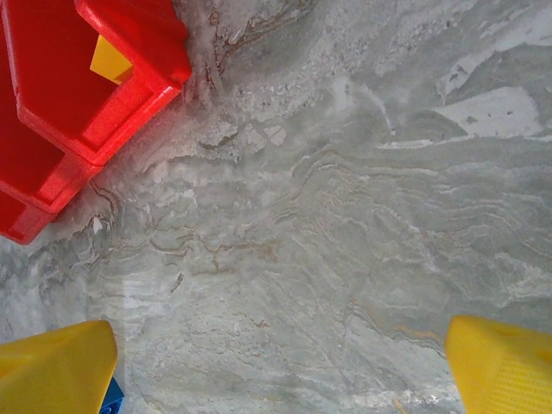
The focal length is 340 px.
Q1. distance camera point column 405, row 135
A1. 15.4 centimeters

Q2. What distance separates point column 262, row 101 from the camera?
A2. 20.8 centimeters

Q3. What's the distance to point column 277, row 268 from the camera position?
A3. 20.5 centimeters

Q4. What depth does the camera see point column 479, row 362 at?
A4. 8.0 centimeters

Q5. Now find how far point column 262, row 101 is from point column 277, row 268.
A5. 10.3 centimeters

